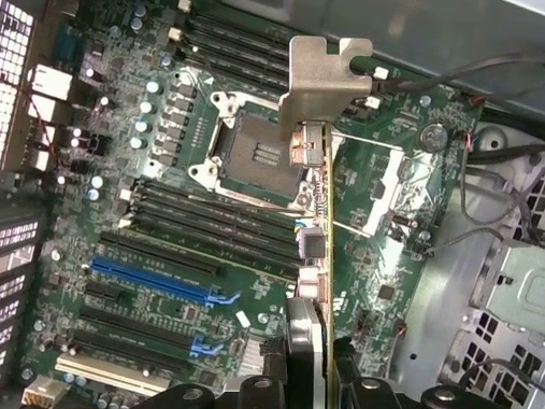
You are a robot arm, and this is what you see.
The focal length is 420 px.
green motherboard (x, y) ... (x=155, y=175)
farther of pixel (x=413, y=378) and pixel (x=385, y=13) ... Pixel (x=413, y=378)
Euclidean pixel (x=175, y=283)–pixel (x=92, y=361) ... 9.0 centimeters
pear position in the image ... Not in view
